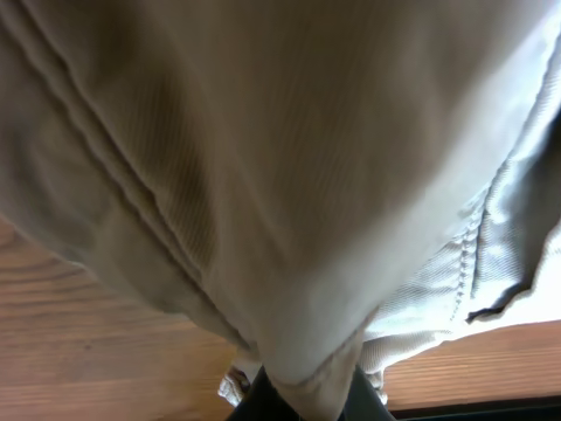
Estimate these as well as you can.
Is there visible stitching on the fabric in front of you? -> Yes, there are stitched seams on the fabric.
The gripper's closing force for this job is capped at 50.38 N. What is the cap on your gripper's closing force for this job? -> The closing force is capped at 50.38 N.
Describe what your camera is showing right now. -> A piece of beige fabric with stitched seams fills most of the view, bunched toward dark gripper tips at the bottom edge, with a brown wood-grain surface beneath it.
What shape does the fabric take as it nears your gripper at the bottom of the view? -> A narrowing, funnel-like taper
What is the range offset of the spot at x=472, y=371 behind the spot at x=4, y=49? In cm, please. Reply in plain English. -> About 14.1 centimetres further away.
